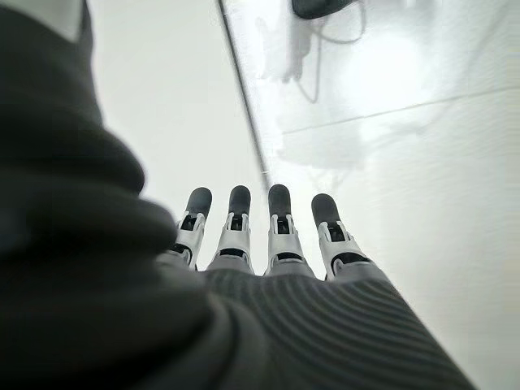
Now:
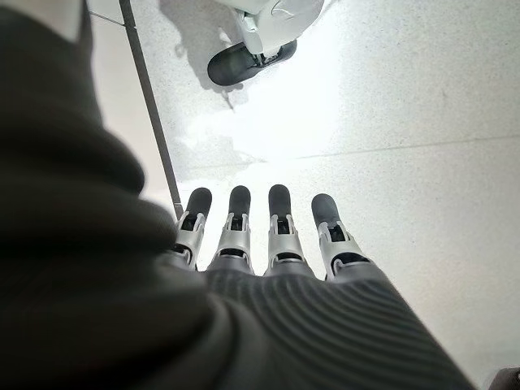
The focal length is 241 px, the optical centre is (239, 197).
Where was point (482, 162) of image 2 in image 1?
out of view
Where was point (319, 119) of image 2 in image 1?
[443, 51]
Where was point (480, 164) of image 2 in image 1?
out of view
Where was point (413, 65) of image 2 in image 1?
out of view
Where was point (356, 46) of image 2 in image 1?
out of view
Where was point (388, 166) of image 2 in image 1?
out of view
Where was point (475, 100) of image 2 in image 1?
out of view
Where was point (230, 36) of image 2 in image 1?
out of view
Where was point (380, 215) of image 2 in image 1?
out of view
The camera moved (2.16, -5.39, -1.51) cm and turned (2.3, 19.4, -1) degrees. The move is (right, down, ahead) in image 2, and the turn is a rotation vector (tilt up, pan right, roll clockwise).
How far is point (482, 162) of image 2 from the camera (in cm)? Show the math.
Match in image 1: out of view, so can't triangulate
Depth by eye: about 52.0 cm
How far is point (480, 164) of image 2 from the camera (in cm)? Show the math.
Match in image 1: out of view, so can't triangulate
Depth by eye: about 52.2 cm
